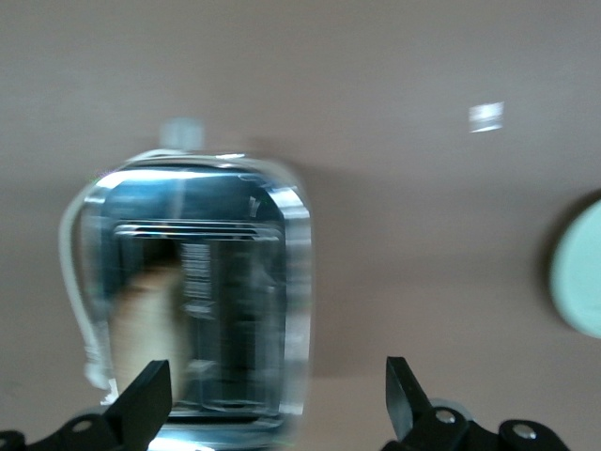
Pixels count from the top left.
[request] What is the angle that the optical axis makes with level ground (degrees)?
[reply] approx. 78°
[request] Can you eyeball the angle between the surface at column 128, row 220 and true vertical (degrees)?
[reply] approx. 83°
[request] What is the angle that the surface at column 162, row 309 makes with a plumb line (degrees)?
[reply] approx. 71°
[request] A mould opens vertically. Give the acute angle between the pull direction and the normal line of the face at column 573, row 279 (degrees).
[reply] approx. 5°
